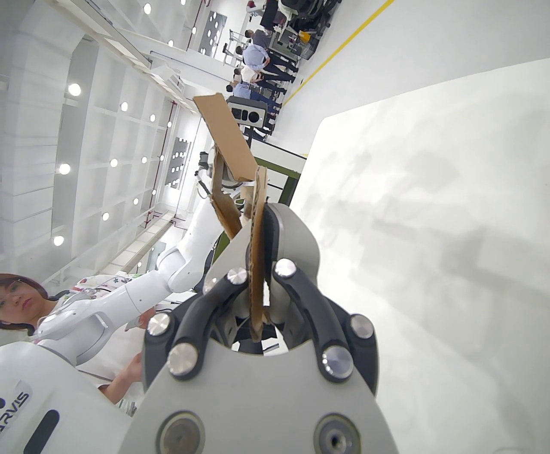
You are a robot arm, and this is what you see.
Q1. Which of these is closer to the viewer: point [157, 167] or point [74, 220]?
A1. Point [74, 220]

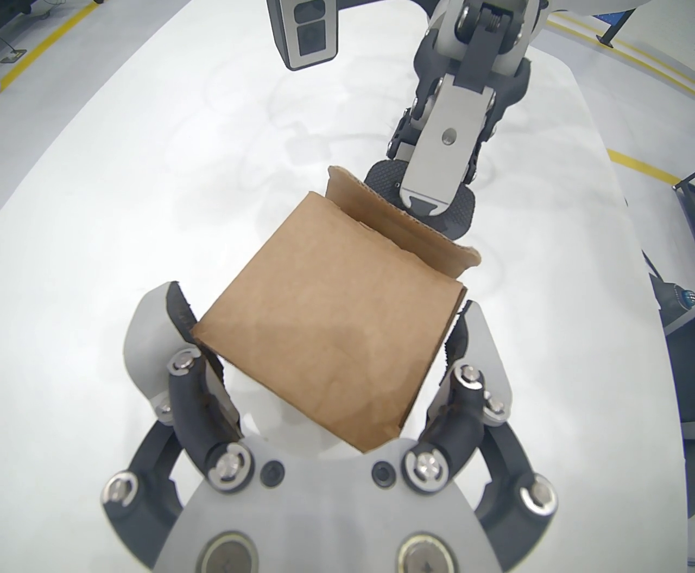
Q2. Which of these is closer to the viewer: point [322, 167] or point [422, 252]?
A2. Point [422, 252]

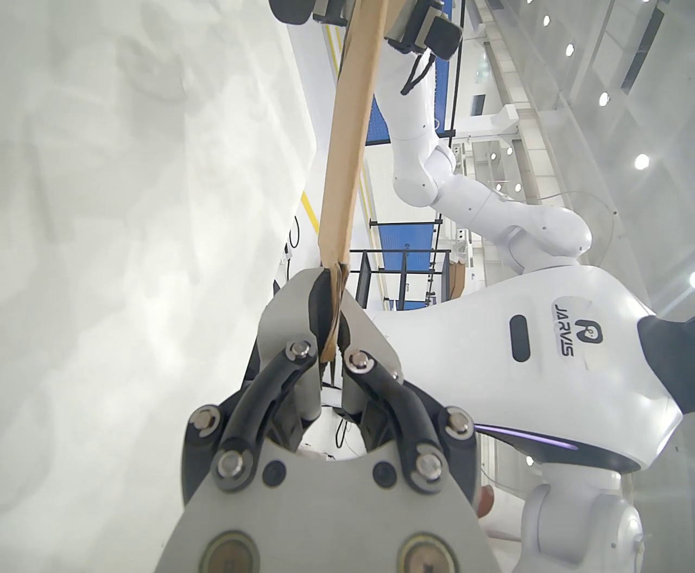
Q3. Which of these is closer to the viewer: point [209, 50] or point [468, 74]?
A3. Point [209, 50]

